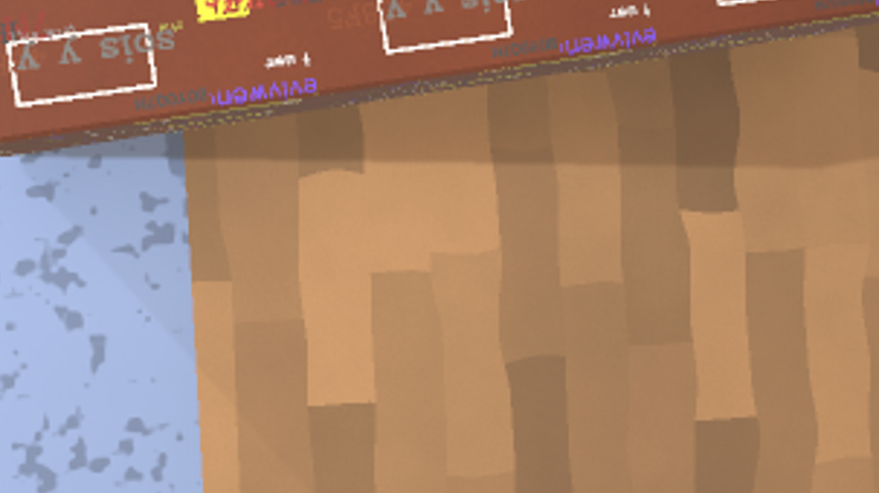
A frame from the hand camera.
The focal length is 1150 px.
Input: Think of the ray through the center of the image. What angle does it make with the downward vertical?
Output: About 14 deg.
